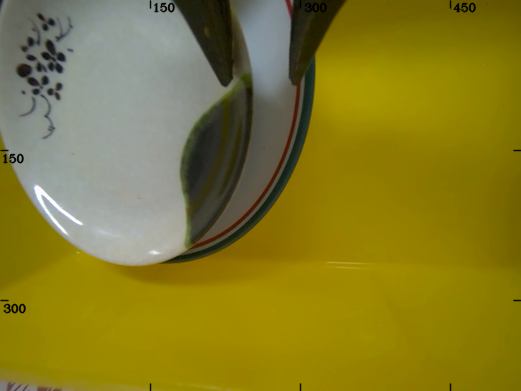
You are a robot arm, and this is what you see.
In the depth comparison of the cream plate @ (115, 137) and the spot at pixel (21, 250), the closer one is the cream plate @ (115, 137).
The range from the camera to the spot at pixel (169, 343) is 10.9 cm.
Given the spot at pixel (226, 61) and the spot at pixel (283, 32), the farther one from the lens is the spot at pixel (283, 32).
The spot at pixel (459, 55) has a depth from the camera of 12.8 cm.
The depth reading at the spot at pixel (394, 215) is 14.6 cm.
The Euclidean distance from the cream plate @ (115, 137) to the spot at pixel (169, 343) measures 10.9 cm.
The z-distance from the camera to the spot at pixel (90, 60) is 12.4 cm.
